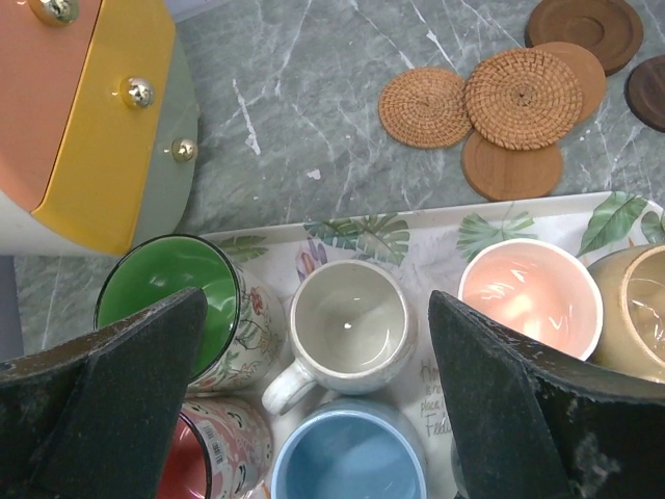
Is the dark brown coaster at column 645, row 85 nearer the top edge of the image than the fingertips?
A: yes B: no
A
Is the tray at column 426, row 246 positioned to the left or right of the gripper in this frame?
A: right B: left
A
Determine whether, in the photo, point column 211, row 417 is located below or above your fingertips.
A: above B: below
B
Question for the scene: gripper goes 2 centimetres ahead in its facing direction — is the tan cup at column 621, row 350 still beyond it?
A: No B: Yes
B
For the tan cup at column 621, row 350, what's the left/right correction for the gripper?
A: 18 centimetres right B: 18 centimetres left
A
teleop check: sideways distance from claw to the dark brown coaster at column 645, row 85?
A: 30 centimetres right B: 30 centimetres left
A
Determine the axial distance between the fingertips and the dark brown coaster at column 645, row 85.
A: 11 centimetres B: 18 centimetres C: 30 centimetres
C
